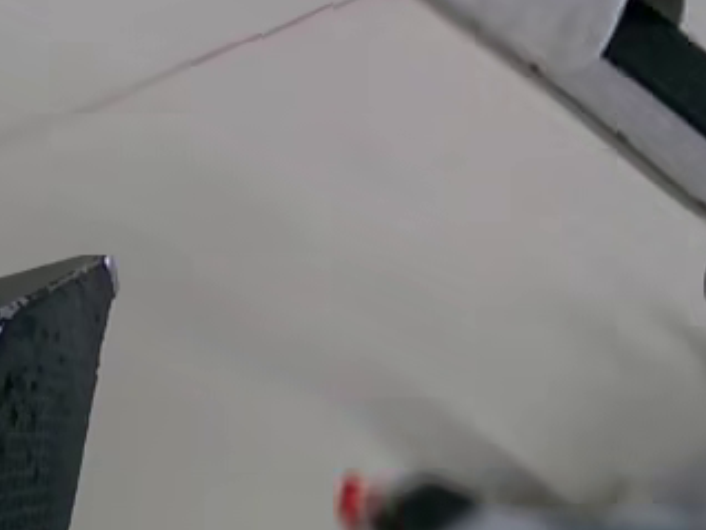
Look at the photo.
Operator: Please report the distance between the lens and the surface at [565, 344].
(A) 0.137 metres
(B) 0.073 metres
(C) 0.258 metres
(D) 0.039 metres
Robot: C
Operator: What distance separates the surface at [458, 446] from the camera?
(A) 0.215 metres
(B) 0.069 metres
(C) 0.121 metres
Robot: A
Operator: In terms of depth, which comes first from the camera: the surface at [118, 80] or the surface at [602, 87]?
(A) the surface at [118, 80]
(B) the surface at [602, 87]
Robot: A
